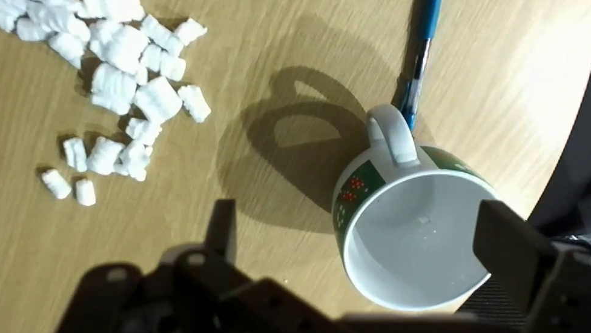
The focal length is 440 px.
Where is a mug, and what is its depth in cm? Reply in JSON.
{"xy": [411, 193], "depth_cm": 39.0}
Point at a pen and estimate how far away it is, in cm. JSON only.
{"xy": [430, 15], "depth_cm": 32.5}
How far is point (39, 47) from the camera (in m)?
0.323
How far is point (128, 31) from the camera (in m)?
0.310
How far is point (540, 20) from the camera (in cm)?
34.1
